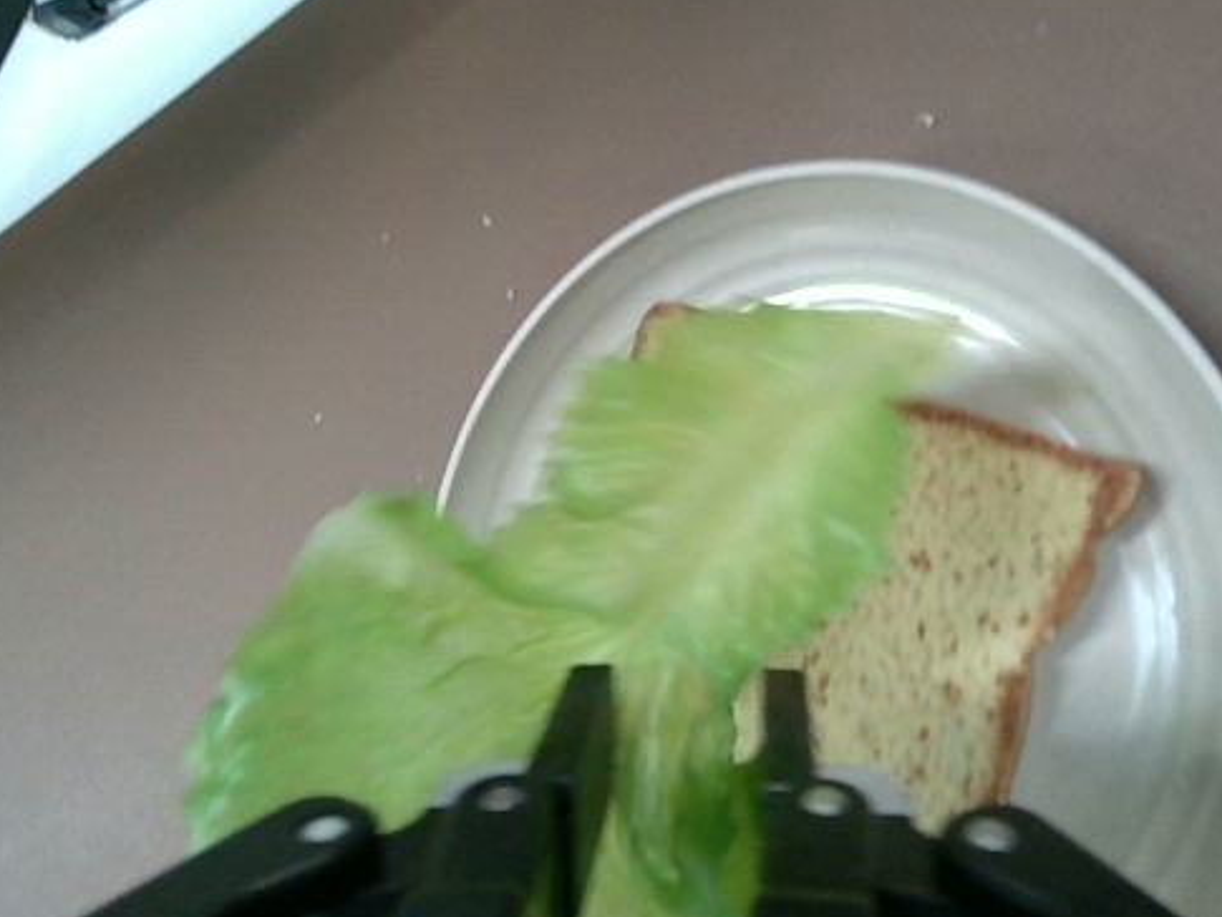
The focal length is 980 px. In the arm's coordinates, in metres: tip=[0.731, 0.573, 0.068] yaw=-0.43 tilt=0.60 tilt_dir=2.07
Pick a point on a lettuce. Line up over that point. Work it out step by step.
Lettuce: pixel (706, 522)
Going straight down, the gripper lands at: (853, 692)
Offset right in the picture ≈ 0.006 m (measured parallel to the ground, though from here the point appears left of the landing spot)
Offset up in the picture ≈ 0.035 m
Picture right, in the arm's axes = (cos(yaw), sin(yaw)) = (cos(-0.43), sin(-0.43)) = (0.909, -0.417)
Picture up, in the arm's axes = (-sin(yaw), cos(yaw)) = (0.417, 0.909)
Move = offset right * picture right + offset up * picture up = 0.006 * (0.909, -0.417) + 0.035 * (0.417, 0.909) = (0.020, 0.029) m
New position = tip + move = (0.731, 0.573) + (0.020, 0.029) = (0.751, 0.602) m
Distance to move = sqrt(0.020^2 + 0.029^2) = 0.035 m
Lined up before moving (within 0.02 m)? 0.035 >= 0.02, so no
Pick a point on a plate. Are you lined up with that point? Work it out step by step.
Plate: pixel (1170, 724)
Going straight down, the gripper lands at: (853, 692)
Offset right in the picture ≈ 0.068 m
Offset up in the picture ≈ -0.003 m
Picture right, in the arm's axes = (cos(yaw), sin(yaw)) = (cos(-0.43), sin(-0.43)) = (0.909, -0.417)
Picture up, in the arm's axes = (-sin(yaw), cos(yaw)) = (0.417, 0.909)
Move = offset right * picture right + offset up * picture up = 0.068 * (0.909, -0.417) + (-0.003) * (0.417, 0.909) = (0.061, -0.031) m
New position = tip + move = (0.731, 0.573) + (0.061, -0.031) = (0.792, 0.542) m
Distance to move = sqrt(0.061^2 + (-0.031)^2) = 0.068 m
Lined up (within 0.02 m)? 0.068 >= 0.02, so no
